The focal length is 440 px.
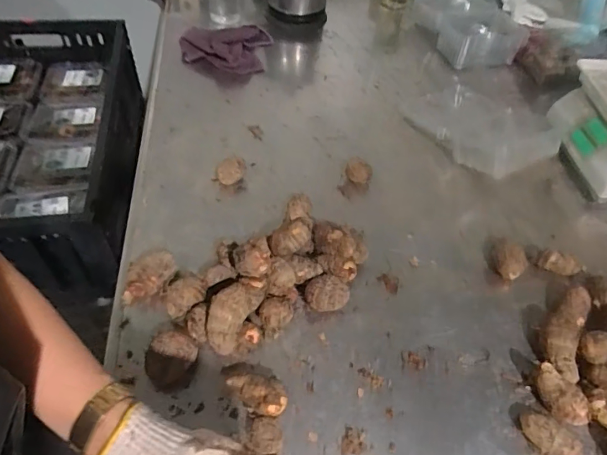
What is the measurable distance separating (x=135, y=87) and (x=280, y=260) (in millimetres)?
704

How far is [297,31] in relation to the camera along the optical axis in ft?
3.455

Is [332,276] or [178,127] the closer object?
[332,276]

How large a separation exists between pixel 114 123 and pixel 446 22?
0.812m

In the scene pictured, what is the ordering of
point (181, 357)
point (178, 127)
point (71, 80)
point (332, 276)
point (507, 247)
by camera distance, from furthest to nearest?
point (71, 80) → point (178, 127) → point (507, 247) → point (332, 276) → point (181, 357)

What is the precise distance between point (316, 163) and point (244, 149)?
134 mm

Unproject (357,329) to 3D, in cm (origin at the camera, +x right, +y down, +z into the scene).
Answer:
(7.3, 13.7, 59.4)

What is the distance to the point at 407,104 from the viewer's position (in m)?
0.901

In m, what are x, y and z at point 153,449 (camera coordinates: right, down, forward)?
(-0.107, 0.158, 0.315)

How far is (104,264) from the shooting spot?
0.736 meters

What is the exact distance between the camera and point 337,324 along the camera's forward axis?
60.0cm

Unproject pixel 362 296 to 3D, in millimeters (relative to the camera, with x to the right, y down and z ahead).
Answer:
(84, 99, 627)

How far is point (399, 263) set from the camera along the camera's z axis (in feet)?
2.191

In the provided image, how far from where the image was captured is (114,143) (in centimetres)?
88.6

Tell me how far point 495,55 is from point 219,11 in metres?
0.655

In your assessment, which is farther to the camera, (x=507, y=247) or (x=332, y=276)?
(x=507, y=247)

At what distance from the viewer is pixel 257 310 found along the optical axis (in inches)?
22.84

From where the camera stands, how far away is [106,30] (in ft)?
3.159

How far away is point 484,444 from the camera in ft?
1.681

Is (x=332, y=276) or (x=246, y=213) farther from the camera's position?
(x=246, y=213)

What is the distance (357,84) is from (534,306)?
1.862 ft

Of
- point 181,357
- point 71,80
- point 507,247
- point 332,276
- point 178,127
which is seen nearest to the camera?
point 181,357

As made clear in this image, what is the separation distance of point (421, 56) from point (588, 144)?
0.439m
